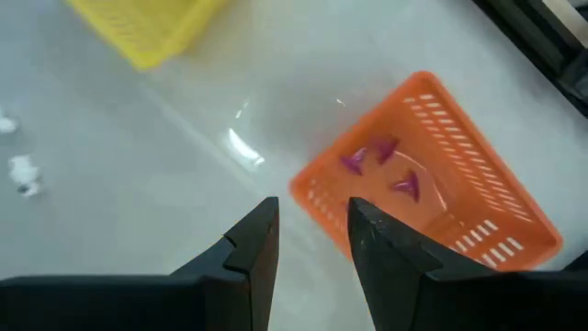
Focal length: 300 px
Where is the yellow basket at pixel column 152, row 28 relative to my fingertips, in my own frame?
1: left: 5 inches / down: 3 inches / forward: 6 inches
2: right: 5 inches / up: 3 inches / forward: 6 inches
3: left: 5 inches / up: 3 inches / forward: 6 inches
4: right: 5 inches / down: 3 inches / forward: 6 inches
3
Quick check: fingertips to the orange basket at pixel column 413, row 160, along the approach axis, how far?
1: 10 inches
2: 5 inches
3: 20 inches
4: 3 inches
2
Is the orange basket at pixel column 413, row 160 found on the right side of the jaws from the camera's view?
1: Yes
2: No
1
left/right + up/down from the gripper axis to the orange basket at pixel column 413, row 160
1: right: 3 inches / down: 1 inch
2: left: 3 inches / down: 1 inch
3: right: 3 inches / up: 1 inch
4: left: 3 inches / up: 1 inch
1
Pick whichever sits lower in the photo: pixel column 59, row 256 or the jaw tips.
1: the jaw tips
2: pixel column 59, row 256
2
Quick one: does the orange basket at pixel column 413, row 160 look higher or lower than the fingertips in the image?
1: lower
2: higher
2
